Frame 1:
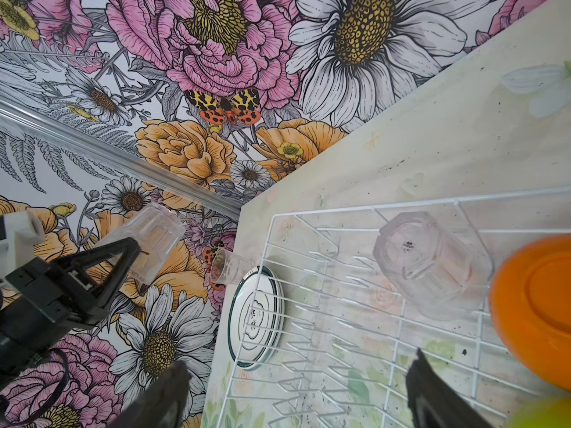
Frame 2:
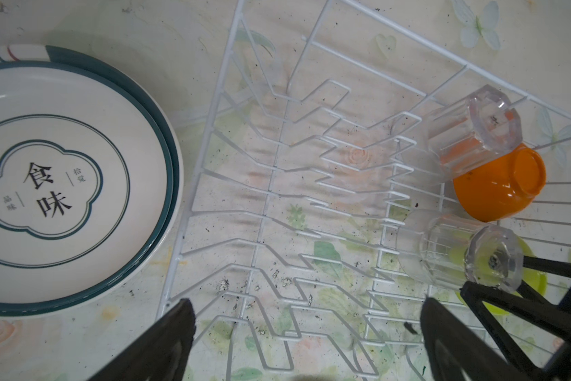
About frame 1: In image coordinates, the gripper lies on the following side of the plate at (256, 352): right.
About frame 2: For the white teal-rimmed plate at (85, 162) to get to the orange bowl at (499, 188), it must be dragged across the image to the right.
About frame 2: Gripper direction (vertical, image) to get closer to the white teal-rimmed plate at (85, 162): up.
